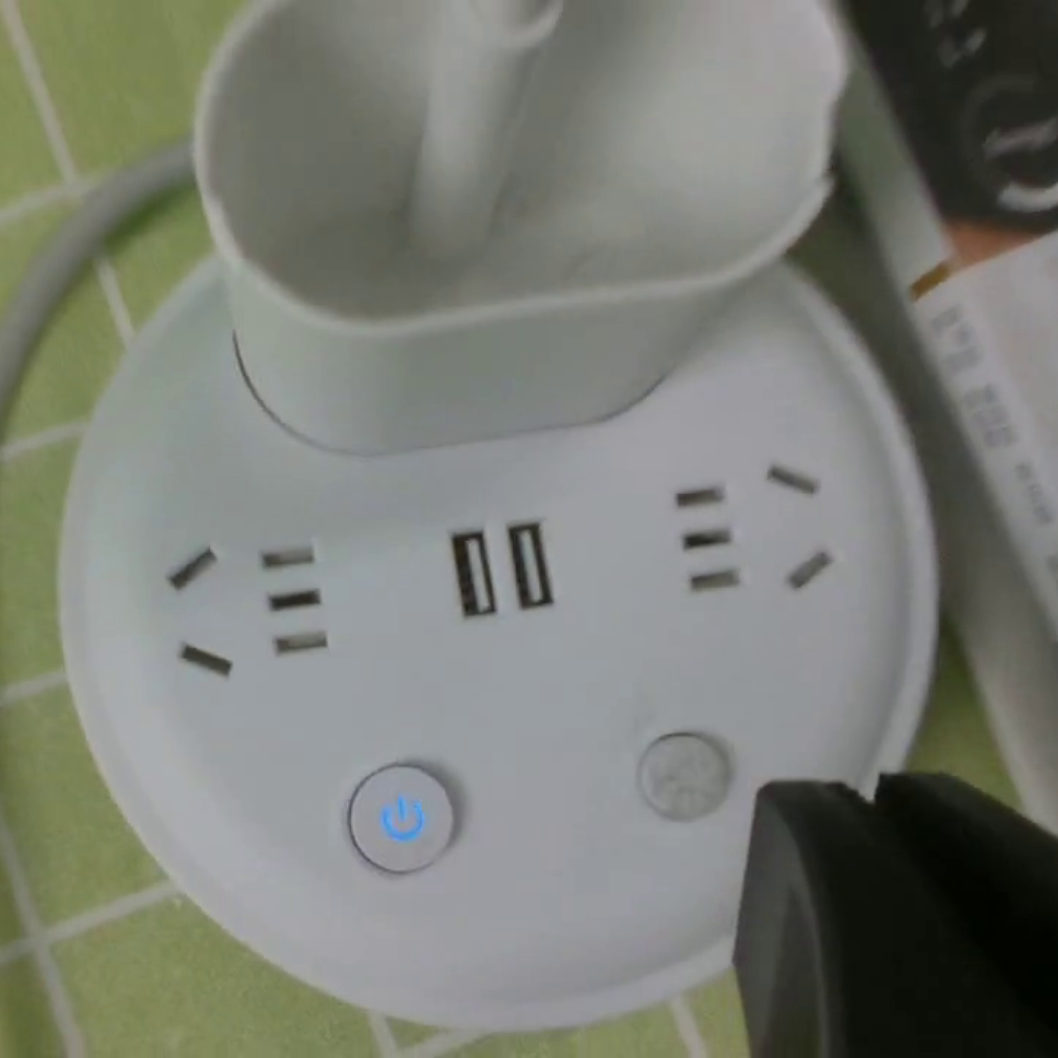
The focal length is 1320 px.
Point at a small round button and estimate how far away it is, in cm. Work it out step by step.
Pixel: (400, 803)
Edge pixels: (377, 771), (424, 866)
Size in pixels = √((424 - 377)² + (866 - 771)²) = 106 px
True size ≈ 1.6 cm
Depth = focal length × true size / size in pixels = 1320 × 1.6 / 106 = 19.9 cm
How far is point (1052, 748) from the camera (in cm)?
22.8
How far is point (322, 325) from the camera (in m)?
0.153
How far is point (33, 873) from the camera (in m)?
0.225
